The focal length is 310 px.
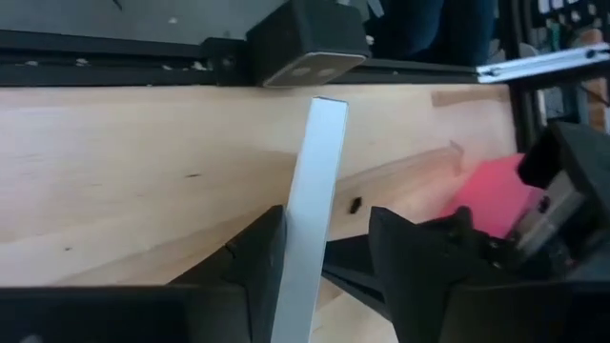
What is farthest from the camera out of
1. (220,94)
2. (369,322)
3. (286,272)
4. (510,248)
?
(369,322)

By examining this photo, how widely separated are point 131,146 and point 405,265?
0.109 m

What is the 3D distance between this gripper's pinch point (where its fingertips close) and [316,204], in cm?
1.0

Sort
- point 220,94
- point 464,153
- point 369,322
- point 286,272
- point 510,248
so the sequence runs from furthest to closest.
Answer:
1. point 464,153
2. point 369,322
3. point 220,94
4. point 510,248
5. point 286,272

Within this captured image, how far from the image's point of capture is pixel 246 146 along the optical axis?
155 mm

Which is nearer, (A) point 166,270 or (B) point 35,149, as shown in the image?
(B) point 35,149

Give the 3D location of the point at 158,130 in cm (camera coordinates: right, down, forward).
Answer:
(-6.0, -1.7, 13.0)

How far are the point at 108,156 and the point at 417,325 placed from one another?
0.387 ft

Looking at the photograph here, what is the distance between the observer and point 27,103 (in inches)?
4.04

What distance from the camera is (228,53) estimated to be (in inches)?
5.81

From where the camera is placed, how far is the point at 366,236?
15.1 centimetres

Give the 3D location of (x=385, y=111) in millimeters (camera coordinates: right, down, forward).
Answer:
(59, -42, 225)

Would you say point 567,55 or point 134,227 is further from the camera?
point 567,55

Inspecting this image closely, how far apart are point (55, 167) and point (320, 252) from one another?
0.096m

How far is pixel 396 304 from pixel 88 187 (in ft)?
0.367

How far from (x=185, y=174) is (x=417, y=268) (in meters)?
0.103

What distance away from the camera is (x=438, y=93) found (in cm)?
27.6

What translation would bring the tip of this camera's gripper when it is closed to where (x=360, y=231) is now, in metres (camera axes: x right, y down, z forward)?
(0.026, 0.021, 0.091)

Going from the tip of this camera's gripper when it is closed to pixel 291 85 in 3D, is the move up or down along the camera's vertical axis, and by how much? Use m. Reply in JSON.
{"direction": "up", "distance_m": 0.061}

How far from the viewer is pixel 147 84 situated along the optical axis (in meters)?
0.126

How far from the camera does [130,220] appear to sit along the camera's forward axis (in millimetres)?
122

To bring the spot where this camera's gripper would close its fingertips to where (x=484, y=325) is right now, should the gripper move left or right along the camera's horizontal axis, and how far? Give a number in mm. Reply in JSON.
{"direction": "right", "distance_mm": 19}

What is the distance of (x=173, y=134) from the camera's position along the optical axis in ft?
0.438

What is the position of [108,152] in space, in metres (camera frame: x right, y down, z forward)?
(-0.074, -0.006, 0.118)

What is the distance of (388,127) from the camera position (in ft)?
0.740

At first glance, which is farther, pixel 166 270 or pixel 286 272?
pixel 166 270

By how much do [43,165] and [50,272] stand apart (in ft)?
0.120
